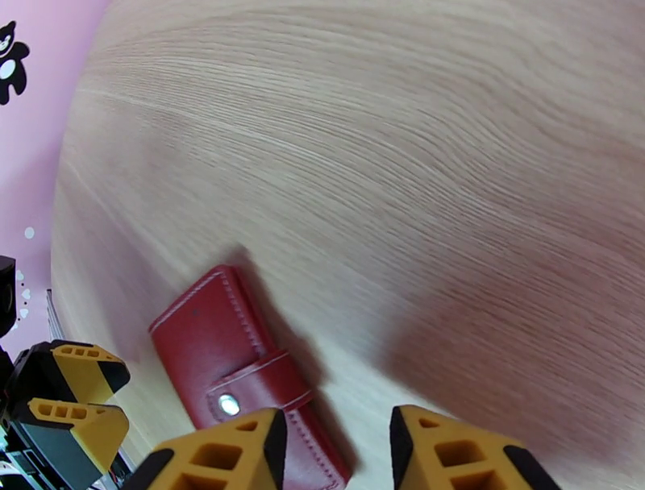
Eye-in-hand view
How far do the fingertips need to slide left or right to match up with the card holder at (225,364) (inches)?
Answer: Roughly 1.8 in to the left.
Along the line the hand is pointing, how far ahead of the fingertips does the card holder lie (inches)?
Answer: Approx. 1.3 in.
